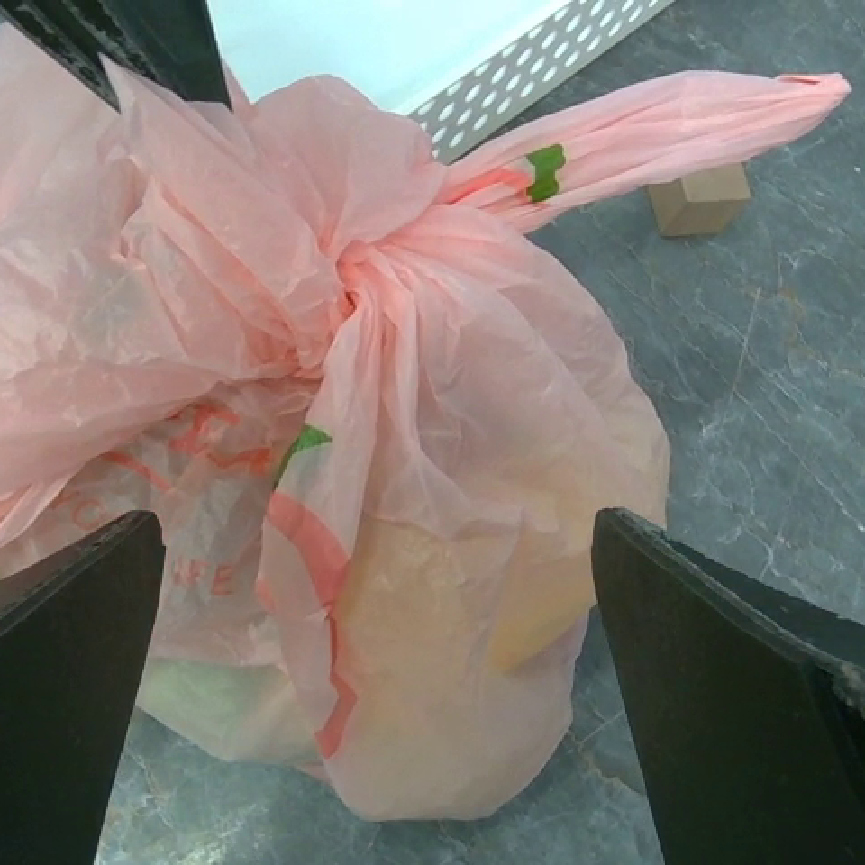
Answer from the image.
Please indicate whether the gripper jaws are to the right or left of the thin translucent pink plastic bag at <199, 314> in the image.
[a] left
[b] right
[b] right
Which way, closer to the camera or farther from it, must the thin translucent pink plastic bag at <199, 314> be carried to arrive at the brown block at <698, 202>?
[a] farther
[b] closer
[a] farther
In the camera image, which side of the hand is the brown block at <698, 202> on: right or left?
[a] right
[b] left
[a] right
